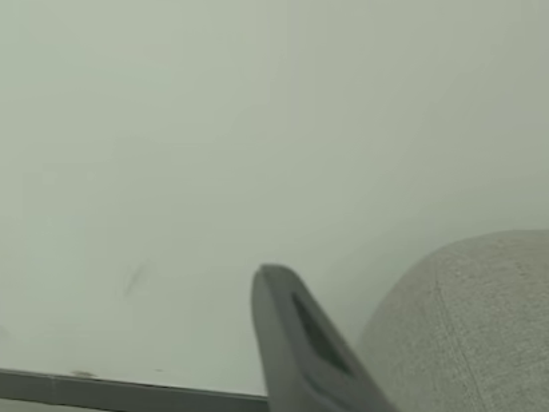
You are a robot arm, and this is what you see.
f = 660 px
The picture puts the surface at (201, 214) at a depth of 60.6 cm.
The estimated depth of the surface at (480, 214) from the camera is 60.5 cm.
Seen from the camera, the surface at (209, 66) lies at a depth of 53.9 cm.
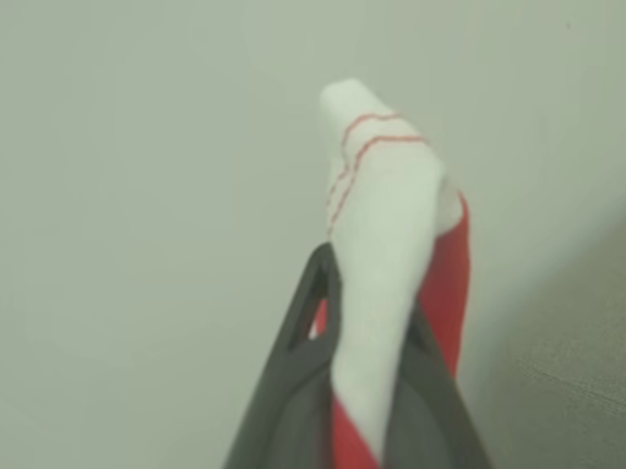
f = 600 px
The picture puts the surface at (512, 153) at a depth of 71.3 cm.
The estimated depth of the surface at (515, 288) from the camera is 77.3 cm.
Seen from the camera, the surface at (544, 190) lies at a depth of 76.3 cm.
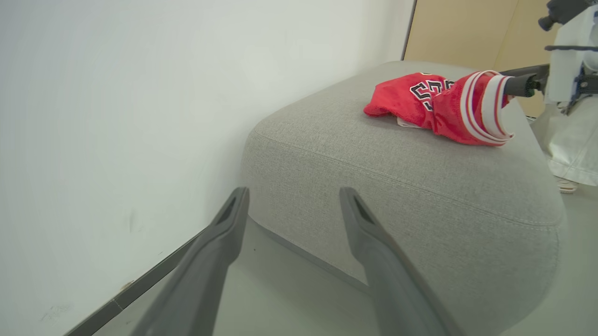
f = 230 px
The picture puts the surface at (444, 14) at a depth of 121.4 cm.
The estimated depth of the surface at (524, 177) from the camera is 28.8 cm.
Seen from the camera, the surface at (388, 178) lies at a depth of 32.0 cm.
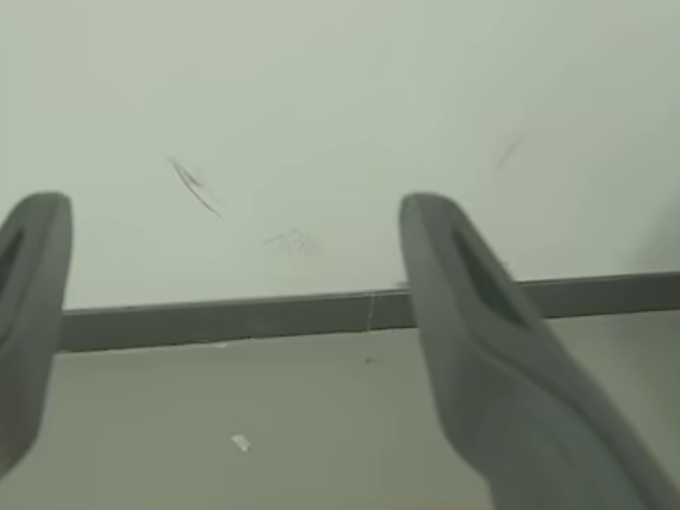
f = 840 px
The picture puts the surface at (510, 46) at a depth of 60.6 cm.
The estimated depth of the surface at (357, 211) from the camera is 68.7 cm.
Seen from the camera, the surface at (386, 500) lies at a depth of 64.9 cm.
